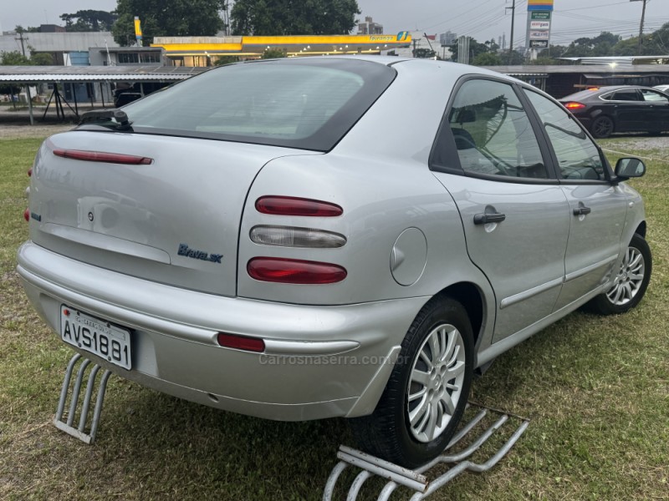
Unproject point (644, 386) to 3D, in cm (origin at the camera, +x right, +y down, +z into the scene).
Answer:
(156, 68, 284)

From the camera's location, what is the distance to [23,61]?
50.4 metres

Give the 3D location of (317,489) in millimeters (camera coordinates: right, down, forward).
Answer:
(-65, 903, 2127)

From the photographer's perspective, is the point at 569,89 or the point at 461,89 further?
the point at 569,89

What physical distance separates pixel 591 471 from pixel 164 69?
114 feet

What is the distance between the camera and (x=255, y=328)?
1581mm

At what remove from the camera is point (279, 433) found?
245 centimetres

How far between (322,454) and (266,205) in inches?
47.5

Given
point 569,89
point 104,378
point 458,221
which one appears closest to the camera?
point 458,221

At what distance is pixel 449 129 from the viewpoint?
2.19 metres

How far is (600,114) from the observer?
14250 mm

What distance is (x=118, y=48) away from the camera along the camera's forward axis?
5419cm

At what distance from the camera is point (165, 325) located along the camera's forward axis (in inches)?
66.4

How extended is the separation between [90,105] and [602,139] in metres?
34.7

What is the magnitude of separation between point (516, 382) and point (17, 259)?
2.38 m

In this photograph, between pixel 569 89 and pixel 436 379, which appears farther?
pixel 569 89

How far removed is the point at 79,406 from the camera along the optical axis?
8.79 ft

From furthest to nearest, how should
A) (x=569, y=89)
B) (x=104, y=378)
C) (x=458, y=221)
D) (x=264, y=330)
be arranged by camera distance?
(x=569, y=89) > (x=104, y=378) > (x=458, y=221) > (x=264, y=330)

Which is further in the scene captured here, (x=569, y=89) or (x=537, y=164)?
(x=569, y=89)

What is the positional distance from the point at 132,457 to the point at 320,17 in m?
73.2

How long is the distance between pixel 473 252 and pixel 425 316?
353 mm

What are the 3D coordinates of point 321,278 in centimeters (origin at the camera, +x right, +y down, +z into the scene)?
(-4, 8, 160)

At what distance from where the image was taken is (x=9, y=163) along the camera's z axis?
11.0 metres
